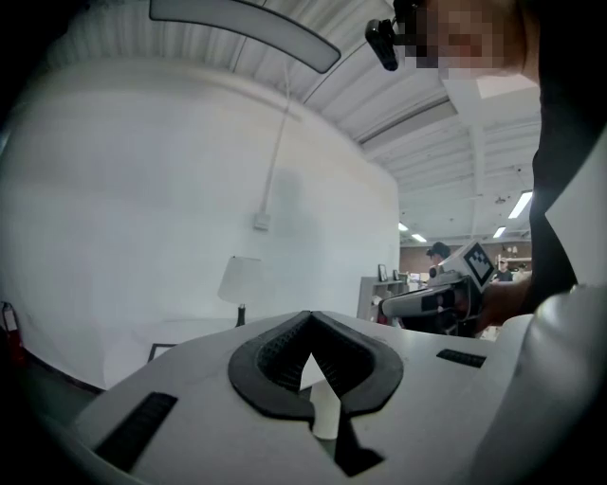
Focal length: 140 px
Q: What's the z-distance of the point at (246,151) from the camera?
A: That's 31.6 inches.
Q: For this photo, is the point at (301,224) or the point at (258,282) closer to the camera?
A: That's the point at (258,282).
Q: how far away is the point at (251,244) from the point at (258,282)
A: Around 11.9 inches, point to point.
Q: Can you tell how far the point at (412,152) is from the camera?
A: 57.0 inches, roughly.
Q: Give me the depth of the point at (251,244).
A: The camera is 32.0 inches from the point at (251,244).
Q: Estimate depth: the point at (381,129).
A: I'd estimate 50.5 inches.
